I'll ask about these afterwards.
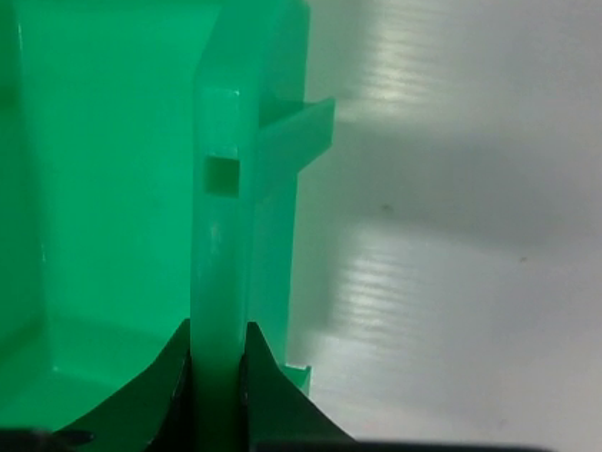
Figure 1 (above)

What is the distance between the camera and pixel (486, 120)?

18.6 cm.

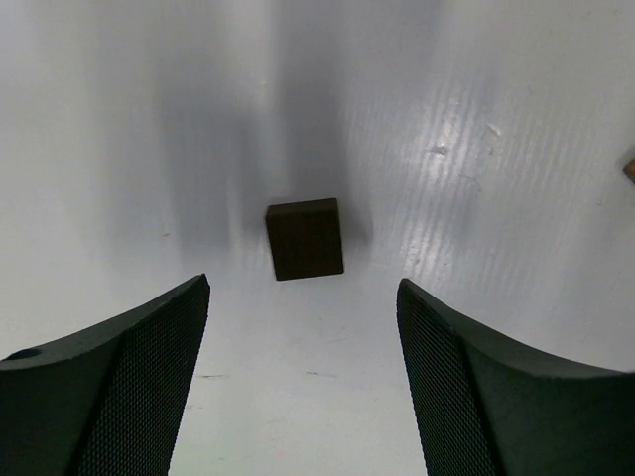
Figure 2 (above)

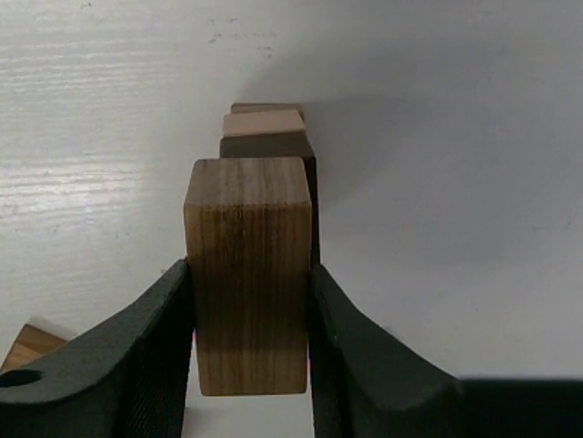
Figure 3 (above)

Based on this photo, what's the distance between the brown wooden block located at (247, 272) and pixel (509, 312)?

20.0 cm.

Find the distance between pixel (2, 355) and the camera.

27.7 cm.

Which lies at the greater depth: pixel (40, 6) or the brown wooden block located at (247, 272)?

Pixel (40, 6).

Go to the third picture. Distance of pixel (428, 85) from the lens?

24.1 cm.

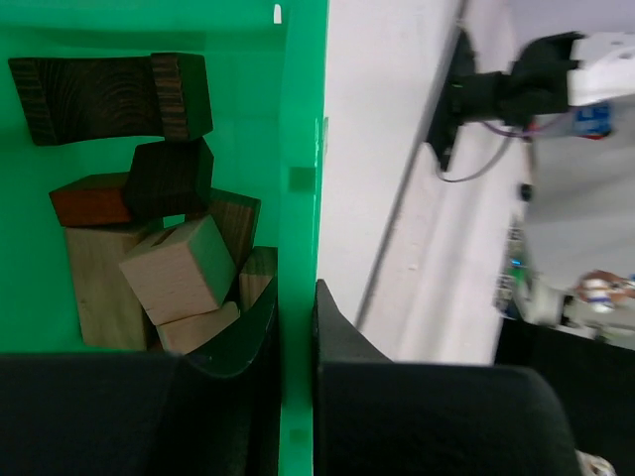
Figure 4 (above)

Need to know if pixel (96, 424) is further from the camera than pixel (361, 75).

No.

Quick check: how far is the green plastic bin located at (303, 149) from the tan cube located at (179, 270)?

8.6 cm.

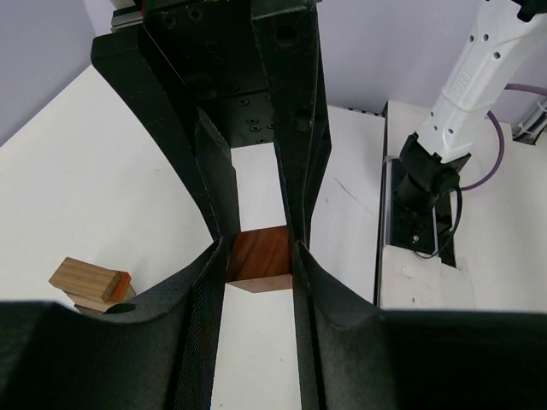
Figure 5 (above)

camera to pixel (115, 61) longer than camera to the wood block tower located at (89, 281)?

No.

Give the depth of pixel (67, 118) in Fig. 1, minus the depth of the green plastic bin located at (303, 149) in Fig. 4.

9.5 cm.

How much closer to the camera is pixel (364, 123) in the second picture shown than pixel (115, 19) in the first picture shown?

2.7 cm.

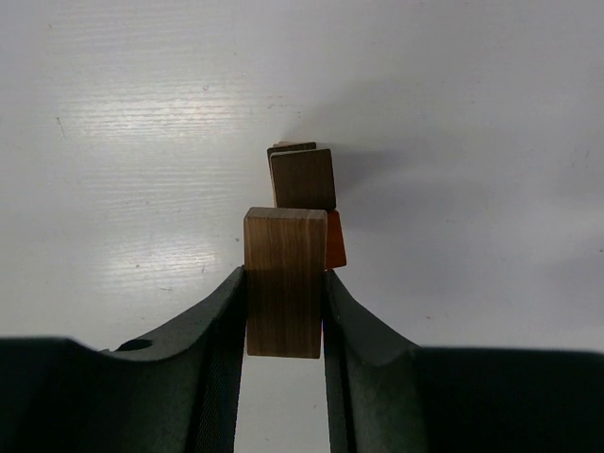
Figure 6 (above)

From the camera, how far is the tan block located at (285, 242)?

13.4 cm.

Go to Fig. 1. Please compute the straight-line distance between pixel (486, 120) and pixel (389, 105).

3.1 cm.

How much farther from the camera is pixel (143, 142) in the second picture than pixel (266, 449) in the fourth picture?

6.0 cm.

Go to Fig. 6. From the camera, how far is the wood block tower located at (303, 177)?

18.0 cm.

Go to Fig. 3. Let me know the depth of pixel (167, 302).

11.1 cm.

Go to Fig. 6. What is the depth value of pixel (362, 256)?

31.8 cm.

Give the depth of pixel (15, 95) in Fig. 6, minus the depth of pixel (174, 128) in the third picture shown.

3.9 cm.

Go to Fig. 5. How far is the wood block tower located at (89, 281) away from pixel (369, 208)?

44.2 cm.

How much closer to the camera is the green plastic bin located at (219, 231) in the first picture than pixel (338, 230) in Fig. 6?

8.6 cm.

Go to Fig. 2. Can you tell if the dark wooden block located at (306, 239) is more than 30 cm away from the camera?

No.

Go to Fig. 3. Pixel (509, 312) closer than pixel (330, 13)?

No.

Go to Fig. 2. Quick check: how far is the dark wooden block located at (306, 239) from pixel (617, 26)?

13.8 cm.

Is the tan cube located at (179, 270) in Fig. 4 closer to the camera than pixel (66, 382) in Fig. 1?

Yes.

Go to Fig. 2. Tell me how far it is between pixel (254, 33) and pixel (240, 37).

0.5 cm.

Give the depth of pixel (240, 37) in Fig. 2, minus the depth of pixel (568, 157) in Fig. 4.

-81.2 cm.

